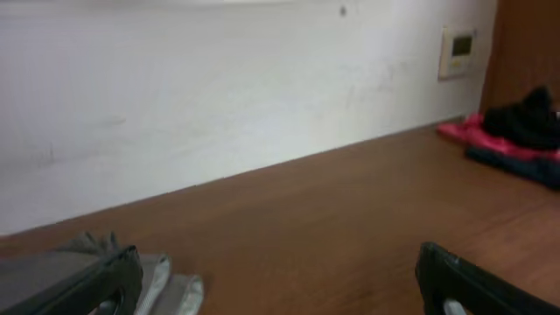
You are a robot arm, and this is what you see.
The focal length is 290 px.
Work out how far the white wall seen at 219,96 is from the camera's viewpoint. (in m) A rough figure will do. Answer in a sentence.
Relative to the camera, the white wall seen at 219,96 sits at a depth of 0.60 m.

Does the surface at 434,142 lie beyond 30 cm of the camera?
yes

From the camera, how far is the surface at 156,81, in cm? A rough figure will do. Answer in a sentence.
The distance from the camera to the surface at 156,81 is 54 cm.

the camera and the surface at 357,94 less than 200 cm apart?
yes

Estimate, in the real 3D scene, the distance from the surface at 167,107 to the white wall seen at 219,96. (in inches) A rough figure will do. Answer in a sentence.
The surface at 167,107 and the white wall seen at 219,96 sit about 4 in from each other.

